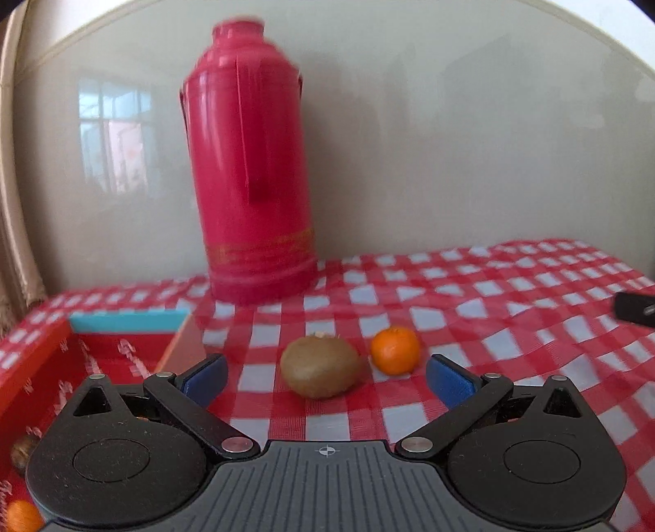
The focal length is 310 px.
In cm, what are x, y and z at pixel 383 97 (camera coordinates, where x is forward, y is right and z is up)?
(40.7, 8.9, 28.8)

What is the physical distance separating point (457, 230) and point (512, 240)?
5.06 inches

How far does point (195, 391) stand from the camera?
0.335 ft

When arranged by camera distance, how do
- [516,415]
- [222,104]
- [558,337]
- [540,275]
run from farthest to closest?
[540,275] > [222,104] > [558,337] > [516,415]

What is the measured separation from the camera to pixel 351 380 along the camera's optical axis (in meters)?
0.214

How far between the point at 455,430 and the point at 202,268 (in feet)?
1.639

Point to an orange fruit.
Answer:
(21, 516)

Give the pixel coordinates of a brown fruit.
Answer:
(23, 452)

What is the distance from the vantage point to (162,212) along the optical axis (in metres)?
0.455

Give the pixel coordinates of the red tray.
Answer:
(45, 360)

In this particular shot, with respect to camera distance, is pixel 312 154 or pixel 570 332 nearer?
pixel 570 332

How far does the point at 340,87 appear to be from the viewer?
0.399m

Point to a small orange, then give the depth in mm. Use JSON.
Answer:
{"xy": [395, 350], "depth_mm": 224}

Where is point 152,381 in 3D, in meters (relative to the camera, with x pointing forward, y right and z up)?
(0.085, -0.057, -0.032)

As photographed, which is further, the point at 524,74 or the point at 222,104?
the point at 524,74

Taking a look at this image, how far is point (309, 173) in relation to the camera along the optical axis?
450mm

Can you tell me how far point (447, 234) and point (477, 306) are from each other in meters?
0.226

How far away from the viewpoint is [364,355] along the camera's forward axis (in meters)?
0.263

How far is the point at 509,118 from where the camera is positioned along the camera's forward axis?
0.418 meters

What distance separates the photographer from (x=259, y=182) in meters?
0.291

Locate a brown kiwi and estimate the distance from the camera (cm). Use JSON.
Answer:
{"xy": [321, 366], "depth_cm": 20.8}

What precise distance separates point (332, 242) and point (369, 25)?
1.235 feet

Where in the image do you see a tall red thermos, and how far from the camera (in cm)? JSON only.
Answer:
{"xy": [252, 164], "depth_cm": 27.2}
